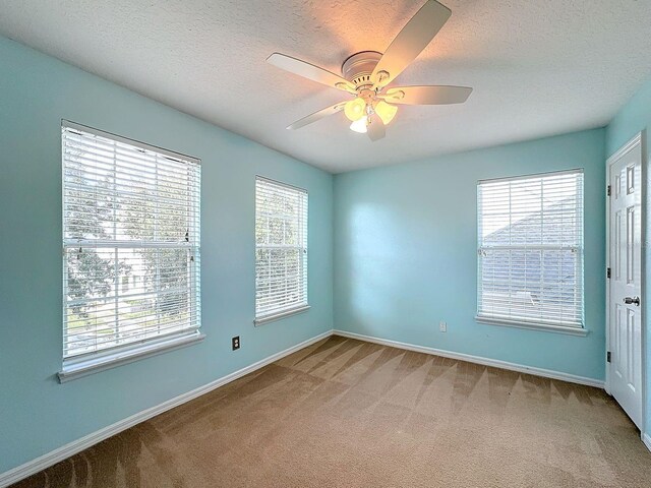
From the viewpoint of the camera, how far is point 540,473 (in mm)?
1655

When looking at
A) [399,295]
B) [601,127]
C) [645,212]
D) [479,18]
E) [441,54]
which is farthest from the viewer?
[399,295]

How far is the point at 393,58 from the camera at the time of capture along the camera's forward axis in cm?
133

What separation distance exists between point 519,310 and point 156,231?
11.5 ft

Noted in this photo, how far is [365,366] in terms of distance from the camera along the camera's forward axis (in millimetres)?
3145

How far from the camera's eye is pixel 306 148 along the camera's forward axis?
3.26m

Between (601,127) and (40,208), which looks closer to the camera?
(40,208)

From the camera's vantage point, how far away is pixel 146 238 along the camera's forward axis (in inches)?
86.3

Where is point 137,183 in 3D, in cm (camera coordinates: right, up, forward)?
(-139, 45, 214)

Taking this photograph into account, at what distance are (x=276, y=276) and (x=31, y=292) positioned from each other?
205 cm

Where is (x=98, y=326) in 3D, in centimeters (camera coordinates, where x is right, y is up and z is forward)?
(-151, -55, 193)

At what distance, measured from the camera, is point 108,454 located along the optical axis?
1784 millimetres

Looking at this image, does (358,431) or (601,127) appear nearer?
(358,431)

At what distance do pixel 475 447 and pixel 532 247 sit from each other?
202cm

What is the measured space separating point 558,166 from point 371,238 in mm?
2120

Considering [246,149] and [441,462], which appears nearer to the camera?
[441,462]

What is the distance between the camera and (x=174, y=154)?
2355mm

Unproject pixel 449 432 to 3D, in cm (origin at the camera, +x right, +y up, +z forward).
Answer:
(86, -132, 202)

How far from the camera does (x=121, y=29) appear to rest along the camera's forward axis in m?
1.48

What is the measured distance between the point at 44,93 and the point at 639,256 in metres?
3.99

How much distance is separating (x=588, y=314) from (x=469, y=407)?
1496mm

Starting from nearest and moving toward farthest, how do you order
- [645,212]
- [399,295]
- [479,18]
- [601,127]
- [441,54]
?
[479,18], [441,54], [645,212], [601,127], [399,295]

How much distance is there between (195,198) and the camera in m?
2.53
